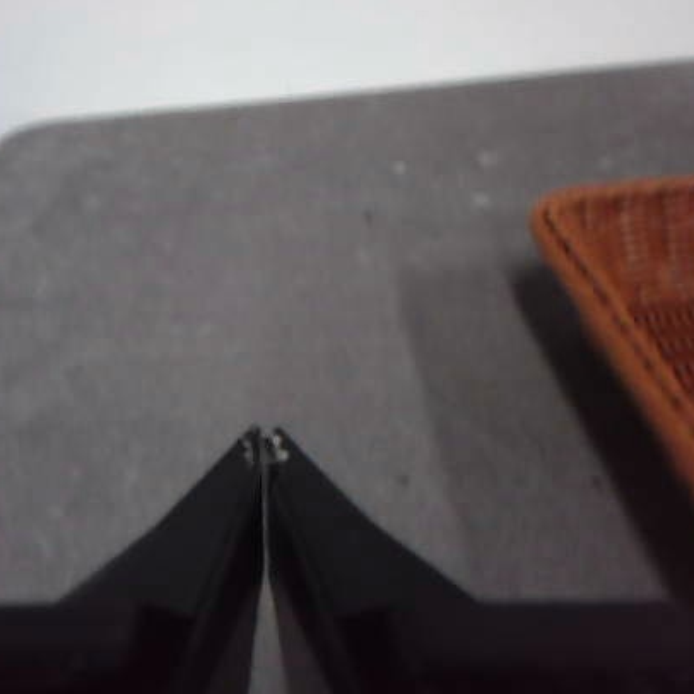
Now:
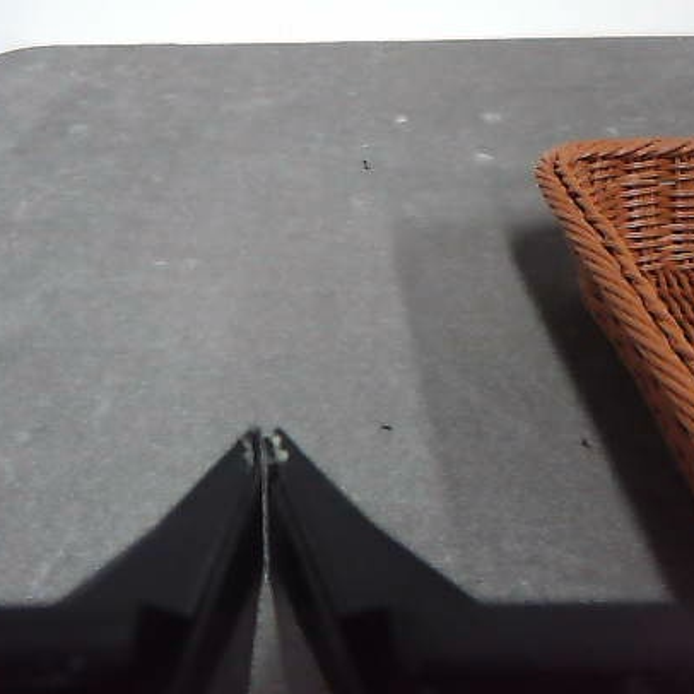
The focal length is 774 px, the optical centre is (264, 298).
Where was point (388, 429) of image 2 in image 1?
[405, 481]
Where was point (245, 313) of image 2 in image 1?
[260, 374]
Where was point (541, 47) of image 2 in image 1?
[531, 83]
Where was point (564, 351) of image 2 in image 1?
[571, 391]
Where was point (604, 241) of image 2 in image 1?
[596, 288]
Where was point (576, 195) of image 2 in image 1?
[568, 242]
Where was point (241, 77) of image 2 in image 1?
[244, 137]
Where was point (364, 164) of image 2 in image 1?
[367, 216]
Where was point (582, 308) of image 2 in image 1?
[585, 347]
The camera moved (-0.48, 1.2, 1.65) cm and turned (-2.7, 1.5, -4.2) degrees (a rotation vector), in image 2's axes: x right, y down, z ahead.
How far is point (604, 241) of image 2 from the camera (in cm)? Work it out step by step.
Match in image 1: (596, 288)
Lens distortion: small
Without the rotation = (596, 288) rotated by (2.7, -1.5, 4.2) degrees = (574, 275)
Parallax in y = 275 − 241 = 34 px
Pixels from centre = 275 − 298 = -23 px
Depth = (focal length × move down − pixels from centre × move ahead) ÷ parallax = (774 × 1.2 − (-23) × 1.65) ÷ 34 = (928.8 − (-37.95)) ÷ 34 = 966.75 ÷ 34 = 28.4 cm
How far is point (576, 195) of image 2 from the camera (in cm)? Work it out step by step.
Match in image 1: (568, 242)
Lens distortion: small
Without the rotation = (568, 242) rotated by (2.7, -1.5, 4.2) degrees = (551, 228)
Parallax in y = 228 − 195 = 33 px
Pixels from centre = 228 − 298 = -70 px
Depth = (focal length × move down − pixels from centre × move ahead) ÷ parallax = (774 × 1.2 − (-70) × 1.65) ÷ 33 = (928.8 − (-115.5)) ÷ 33 = 1044.3 ÷ 33 = 31.6 cm
